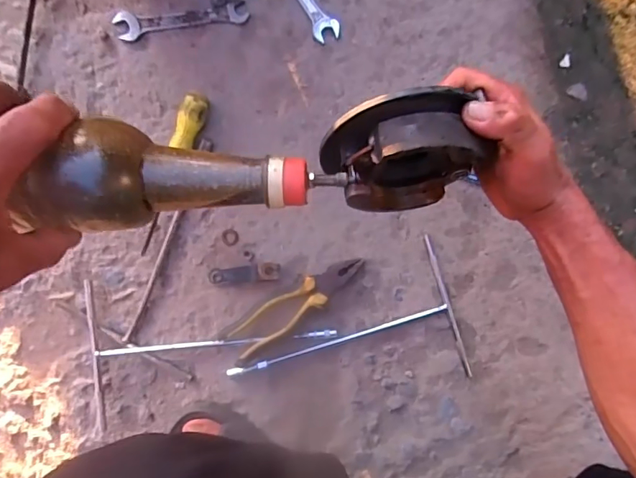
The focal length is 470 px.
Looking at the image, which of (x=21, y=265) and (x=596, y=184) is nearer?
(x=21, y=265)

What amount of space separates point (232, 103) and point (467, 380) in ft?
1.502

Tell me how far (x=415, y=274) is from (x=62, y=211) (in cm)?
40.1

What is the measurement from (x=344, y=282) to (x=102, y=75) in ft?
1.283

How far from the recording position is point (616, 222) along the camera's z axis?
571 mm

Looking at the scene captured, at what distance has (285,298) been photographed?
0.573 meters

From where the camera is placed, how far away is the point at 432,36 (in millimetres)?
599

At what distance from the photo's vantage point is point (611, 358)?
0.310m

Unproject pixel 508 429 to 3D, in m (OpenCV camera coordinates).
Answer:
(0.247, 0.247, 0.563)

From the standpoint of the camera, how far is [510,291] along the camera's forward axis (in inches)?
22.43

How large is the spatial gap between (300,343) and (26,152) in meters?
0.379

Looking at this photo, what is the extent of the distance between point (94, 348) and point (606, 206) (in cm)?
66.7

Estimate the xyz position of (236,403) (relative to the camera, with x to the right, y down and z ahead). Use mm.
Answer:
(-100, 209, 588)

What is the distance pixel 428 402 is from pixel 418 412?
0.019m

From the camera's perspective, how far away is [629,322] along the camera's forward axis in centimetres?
30.6

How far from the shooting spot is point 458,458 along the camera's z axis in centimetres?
56.7

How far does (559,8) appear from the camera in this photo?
23.50 inches

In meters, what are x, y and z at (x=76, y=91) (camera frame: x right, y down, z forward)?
(-0.290, -0.177, 0.619)

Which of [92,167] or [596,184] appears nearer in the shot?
[92,167]

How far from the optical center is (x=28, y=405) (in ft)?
1.996

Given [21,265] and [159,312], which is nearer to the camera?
[21,265]
